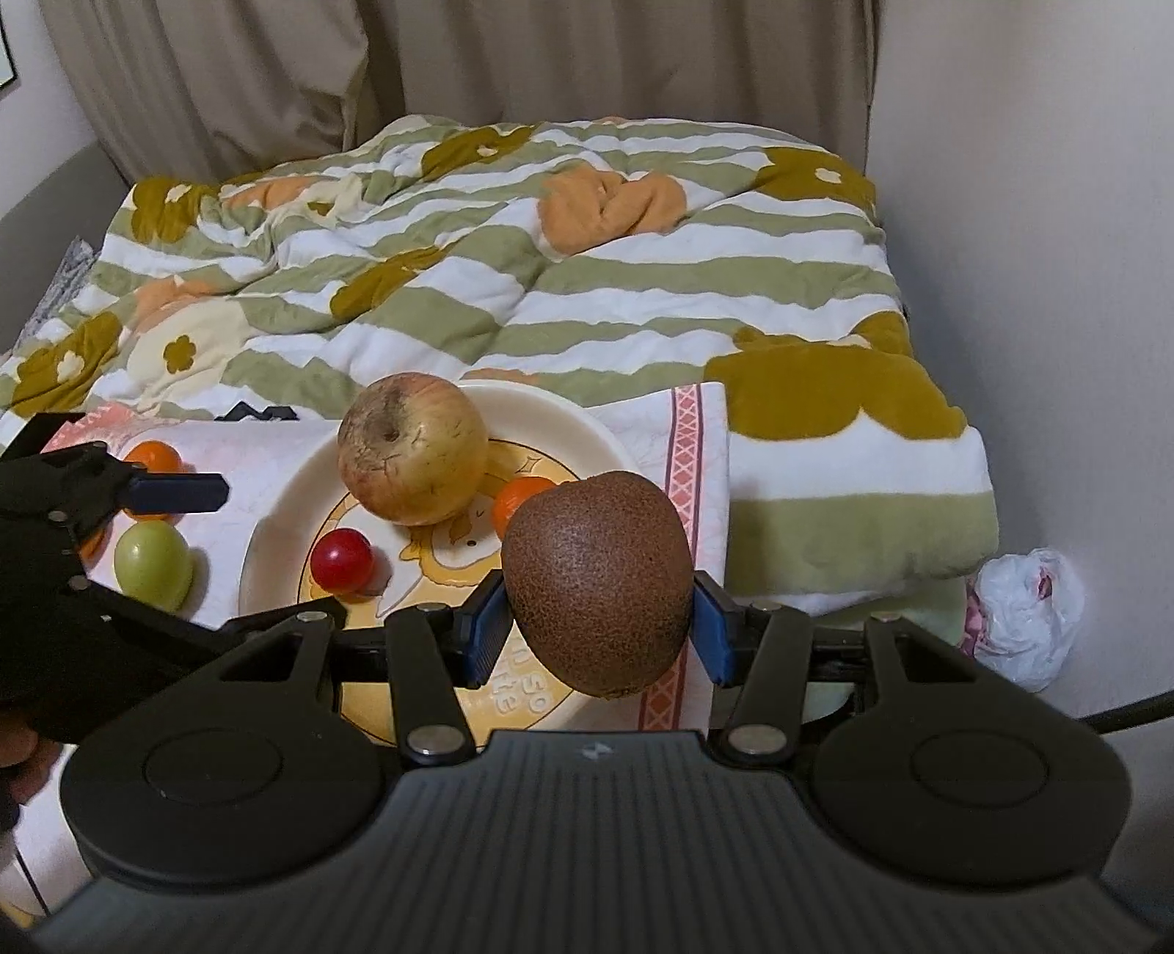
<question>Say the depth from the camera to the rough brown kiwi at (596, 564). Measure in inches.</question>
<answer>5.0 in</answer>
